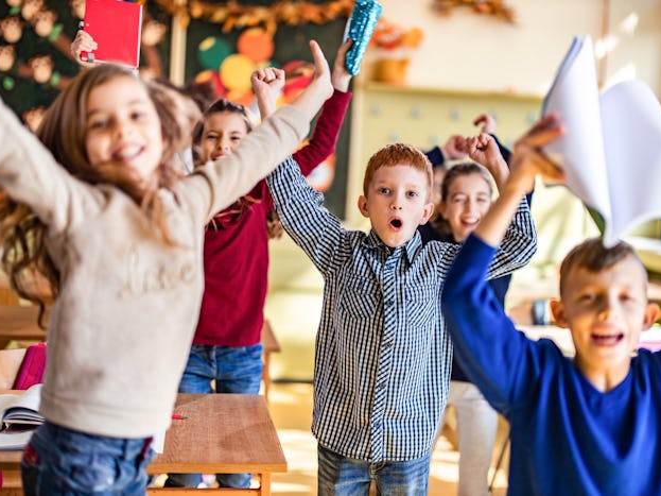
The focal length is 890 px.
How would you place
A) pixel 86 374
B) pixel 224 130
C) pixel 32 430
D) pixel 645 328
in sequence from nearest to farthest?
1. pixel 86 374
2. pixel 645 328
3. pixel 32 430
4. pixel 224 130

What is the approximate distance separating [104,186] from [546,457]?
774 mm

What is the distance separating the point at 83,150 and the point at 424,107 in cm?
428

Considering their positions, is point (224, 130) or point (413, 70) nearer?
point (224, 130)

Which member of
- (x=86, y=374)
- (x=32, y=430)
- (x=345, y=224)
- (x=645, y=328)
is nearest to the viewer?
(x=86, y=374)

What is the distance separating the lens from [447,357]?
77.7 inches

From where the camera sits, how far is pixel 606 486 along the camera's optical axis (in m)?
1.34

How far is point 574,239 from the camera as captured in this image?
5.61 m

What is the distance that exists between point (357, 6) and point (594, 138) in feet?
2.56

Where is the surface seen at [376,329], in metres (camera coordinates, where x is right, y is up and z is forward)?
(0.10, -0.17, 1.88)

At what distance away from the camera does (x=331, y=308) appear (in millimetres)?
1979

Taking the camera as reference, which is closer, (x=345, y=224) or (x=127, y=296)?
(x=127, y=296)

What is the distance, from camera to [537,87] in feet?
18.0

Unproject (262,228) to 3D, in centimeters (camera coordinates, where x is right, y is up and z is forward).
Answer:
(-21, 6, 280)

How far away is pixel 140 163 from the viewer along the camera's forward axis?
4.25ft

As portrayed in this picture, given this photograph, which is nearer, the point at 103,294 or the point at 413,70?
the point at 103,294

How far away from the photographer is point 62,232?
1.22 metres

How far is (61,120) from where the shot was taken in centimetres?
130

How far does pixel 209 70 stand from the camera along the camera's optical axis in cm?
522

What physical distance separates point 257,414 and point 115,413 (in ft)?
2.75

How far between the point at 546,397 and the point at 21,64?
4461 millimetres

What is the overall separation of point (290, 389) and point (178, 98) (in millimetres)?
4063

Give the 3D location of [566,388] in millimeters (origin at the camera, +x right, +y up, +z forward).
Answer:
(364, -217, 1370)
